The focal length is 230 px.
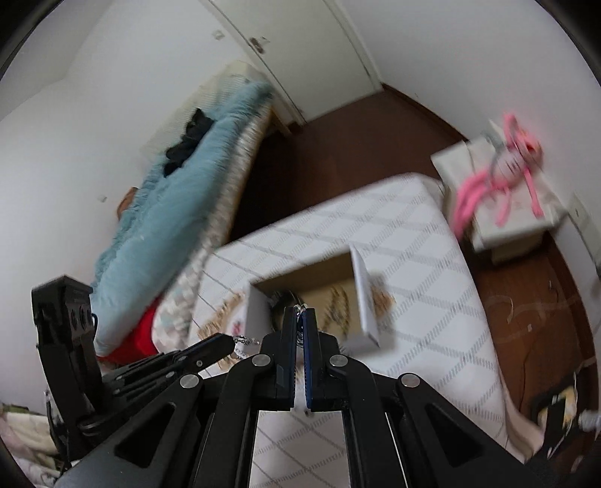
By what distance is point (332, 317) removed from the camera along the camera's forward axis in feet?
1.085

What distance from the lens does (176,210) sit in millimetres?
633

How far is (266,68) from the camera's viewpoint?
1549 mm

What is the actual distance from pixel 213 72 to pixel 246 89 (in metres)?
0.573

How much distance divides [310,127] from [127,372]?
221.0cm

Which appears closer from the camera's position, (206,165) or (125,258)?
(125,258)

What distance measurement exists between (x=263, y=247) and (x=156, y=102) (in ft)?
7.489

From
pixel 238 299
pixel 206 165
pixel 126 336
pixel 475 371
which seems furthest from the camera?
pixel 206 165

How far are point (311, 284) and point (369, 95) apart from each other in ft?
7.256

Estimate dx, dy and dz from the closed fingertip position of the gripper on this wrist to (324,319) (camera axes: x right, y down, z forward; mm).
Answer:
(37, 60, 207)

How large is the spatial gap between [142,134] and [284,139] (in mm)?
1586

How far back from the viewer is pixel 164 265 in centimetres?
57.0

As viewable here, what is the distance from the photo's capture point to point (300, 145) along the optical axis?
1.758 metres

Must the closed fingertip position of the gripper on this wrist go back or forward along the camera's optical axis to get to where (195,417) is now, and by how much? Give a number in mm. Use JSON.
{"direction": "back", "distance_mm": 76}

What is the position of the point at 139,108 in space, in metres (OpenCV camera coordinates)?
(-1.641, -1.501, 1.590)

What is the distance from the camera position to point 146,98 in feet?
5.034

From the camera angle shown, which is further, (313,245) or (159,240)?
(159,240)

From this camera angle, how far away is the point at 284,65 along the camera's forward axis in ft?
5.053

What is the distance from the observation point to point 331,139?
155.6 centimetres

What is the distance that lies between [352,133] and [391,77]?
68.3 cm

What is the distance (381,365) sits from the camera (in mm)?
257

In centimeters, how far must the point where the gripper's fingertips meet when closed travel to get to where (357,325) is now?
20.2

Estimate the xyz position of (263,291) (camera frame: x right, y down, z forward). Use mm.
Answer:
(-59, 60, 377)

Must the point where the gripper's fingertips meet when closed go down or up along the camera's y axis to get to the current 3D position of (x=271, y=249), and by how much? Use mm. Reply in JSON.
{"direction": "up", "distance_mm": 48}

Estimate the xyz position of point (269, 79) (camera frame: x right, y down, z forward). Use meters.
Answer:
(-0.267, -1.589, 1.639)

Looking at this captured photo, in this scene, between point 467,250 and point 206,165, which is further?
point 206,165

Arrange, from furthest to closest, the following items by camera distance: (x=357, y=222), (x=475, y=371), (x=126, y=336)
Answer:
(x=126, y=336)
(x=357, y=222)
(x=475, y=371)
